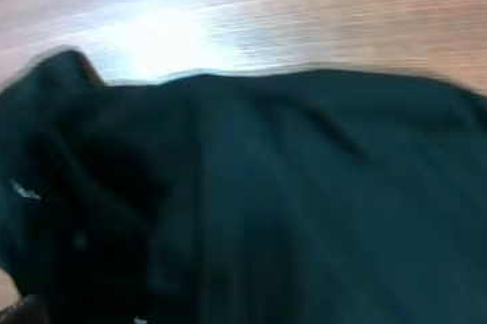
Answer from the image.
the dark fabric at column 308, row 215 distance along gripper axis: 12.2 centimetres
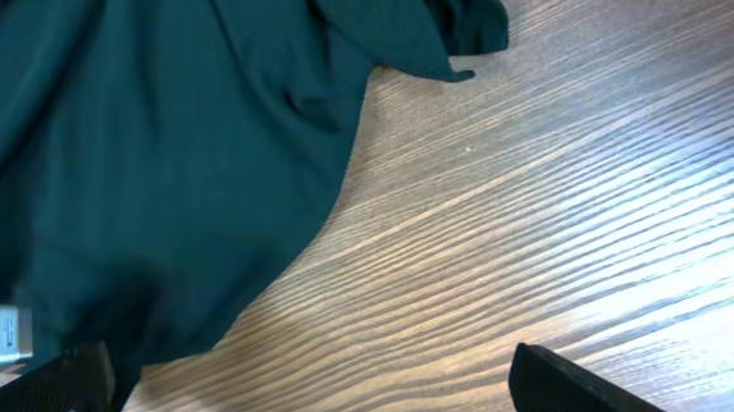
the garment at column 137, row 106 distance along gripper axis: 25.3 centimetres
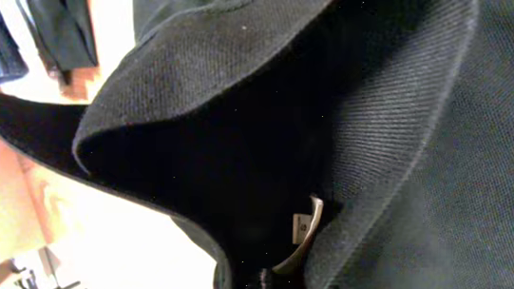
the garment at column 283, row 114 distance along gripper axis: 5.5 centimetres
